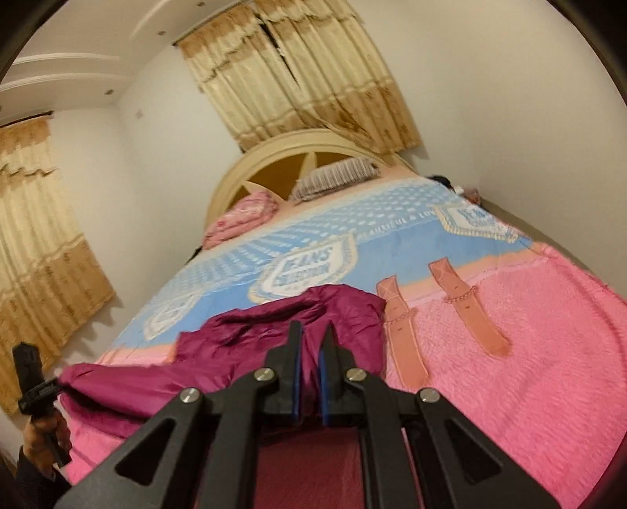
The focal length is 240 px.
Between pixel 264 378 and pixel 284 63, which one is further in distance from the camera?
pixel 284 63

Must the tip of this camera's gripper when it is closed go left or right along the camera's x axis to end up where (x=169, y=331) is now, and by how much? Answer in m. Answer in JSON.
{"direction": "left", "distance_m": 0.465}

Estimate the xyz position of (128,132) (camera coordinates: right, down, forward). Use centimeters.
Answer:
(-197.0, -149.0, 180.6)

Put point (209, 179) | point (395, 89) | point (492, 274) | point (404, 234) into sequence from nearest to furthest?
point (492, 274) → point (404, 234) → point (395, 89) → point (209, 179)

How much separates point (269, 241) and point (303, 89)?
129.7 cm

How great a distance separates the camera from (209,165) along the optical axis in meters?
1.927

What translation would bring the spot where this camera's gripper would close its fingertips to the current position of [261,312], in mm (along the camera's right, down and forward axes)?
(-94, 57, 357)

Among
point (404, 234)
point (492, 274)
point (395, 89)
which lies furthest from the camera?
point (395, 89)

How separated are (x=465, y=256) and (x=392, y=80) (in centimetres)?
168.8

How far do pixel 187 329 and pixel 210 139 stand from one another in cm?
183.6

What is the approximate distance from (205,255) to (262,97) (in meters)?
1.345

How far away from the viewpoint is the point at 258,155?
1792 mm

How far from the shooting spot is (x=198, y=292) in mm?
912

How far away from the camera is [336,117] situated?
5.242 feet

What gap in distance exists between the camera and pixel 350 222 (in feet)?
2.897

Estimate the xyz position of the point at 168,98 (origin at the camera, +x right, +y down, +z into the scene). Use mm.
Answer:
(-1342, -1647, 1625)

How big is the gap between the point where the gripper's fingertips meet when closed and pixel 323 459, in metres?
0.185

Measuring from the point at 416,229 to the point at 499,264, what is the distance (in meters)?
0.295

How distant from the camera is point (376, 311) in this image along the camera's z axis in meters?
0.376

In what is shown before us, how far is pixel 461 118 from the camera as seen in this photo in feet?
4.409

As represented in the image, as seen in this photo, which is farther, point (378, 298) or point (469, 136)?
point (469, 136)

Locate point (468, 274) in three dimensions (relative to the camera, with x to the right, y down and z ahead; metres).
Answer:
(0.303, 0.014, 0.375)

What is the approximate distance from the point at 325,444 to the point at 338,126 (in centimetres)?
191.5

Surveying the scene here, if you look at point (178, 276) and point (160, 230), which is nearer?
point (178, 276)

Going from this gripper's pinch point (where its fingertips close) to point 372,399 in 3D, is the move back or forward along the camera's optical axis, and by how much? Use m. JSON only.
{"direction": "back", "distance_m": 0.065}

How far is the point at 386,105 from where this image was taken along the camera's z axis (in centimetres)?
143.3

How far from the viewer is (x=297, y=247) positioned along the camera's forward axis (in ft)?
2.880
